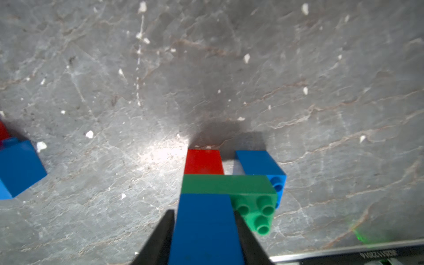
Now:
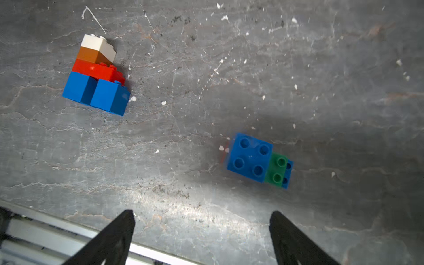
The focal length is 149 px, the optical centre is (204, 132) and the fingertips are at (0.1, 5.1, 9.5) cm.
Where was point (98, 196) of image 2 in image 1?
[92, 254]
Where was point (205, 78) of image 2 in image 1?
[130, 63]
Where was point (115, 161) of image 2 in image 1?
[83, 222]
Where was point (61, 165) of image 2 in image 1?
[29, 245]
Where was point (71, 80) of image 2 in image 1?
out of view
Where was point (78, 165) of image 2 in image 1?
[46, 239]
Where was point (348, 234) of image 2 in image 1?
[373, 193]
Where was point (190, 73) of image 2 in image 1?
[98, 62]
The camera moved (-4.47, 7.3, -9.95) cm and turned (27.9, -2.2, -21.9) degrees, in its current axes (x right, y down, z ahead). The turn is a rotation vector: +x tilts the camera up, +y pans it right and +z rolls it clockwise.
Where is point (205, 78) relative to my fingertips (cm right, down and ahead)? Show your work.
Same point in image 1: (130, 63)
Lens distortion: small
With the camera's turn undone = (130, 63) rotated by (-27.9, 2.2, 21.9) degrees = (159, 121)
Parallax in x = 159 - 205 = -46 px
Pixels from centre = 159 - 204 = -45 px
Depth = (focal length × move right - pixels from centre × move ahead) / parallax = (149 × (-4.47) - (-45) × (-9.95)) / (-46) = (-666.03 - 447.75) / (-46) = -1113.78 / (-46) = 24.2 cm
Right of the camera ≈ 0.2 cm
Down from the camera ≈ -8.1 cm
From the fingertips = (right, down, depth) - fingertips = (0.2, -8.1, 24.2) - (0.1, 5.1, 9.5) = (0.1, -13.2, 14.7) cm
Would the fingertips close on that exact spot? no
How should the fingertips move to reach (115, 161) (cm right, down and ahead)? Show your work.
Same point in image 1: (83, 222)
Lens distortion: small
With the camera's turn undone = (83, 222) rotated by (-27.9, 2.2, 21.9) degrees = (-10, 272)
Parallax in x = -10 - 115 = -125 px
Pixels from centre = -10 - 204 = -214 px
Depth = (focal length × move right - pixels from centre × move ahead) / parallax = (149 × (-4.47) - (-214) × (-9.95)) / (-125) = (-666.03 - 2129.3) / (-125) = -2795.33 / (-125) = 22.4 cm
Right of the camera ≈ -13.3 cm
Down from the camera ≈ 4.0 cm
From the fingertips = (right, down, depth) - fingertips = (-13.3, 4.0, 22.4) - (0.1, 5.1, 9.5) = (-13.4, -1.1, 12.9) cm
Would the fingertips close on that exact spot? no
